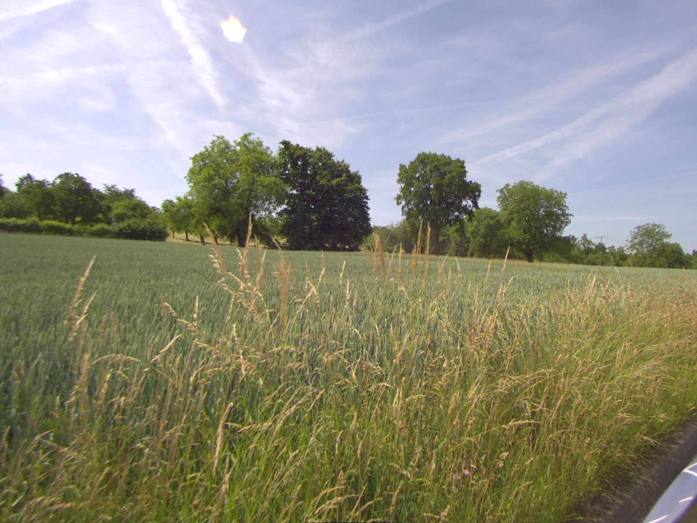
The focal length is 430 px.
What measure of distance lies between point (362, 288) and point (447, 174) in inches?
2862

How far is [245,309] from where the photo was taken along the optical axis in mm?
4552

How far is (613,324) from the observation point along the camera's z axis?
4920mm

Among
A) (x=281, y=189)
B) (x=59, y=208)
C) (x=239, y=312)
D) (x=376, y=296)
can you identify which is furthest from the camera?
(x=59, y=208)

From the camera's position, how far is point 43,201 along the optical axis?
64248 mm

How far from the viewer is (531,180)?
78.7 m

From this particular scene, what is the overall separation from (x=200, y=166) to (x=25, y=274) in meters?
48.7

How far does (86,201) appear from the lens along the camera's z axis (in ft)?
229

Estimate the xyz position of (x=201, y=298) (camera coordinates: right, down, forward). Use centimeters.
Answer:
(-156, 38, 461)

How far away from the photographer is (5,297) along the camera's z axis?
423 centimetres

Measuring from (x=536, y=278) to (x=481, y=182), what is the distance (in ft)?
236

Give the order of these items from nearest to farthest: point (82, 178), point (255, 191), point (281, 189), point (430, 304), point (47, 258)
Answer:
1. point (430, 304)
2. point (47, 258)
3. point (255, 191)
4. point (281, 189)
5. point (82, 178)

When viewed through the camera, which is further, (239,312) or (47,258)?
(47,258)

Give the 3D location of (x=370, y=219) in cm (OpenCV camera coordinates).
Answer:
(288, -524, 5546)

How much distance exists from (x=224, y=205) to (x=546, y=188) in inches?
2245

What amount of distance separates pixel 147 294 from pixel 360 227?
48873mm

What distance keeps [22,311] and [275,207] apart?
55.7 metres

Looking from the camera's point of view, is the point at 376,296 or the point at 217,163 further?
the point at 217,163

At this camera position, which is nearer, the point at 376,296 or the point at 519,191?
the point at 376,296

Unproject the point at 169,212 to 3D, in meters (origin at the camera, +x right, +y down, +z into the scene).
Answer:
(-20.18, -5.28, 48.79)

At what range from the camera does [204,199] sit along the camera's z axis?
45.5 m

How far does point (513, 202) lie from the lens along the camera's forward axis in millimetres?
77656

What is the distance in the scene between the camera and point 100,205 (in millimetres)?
65458
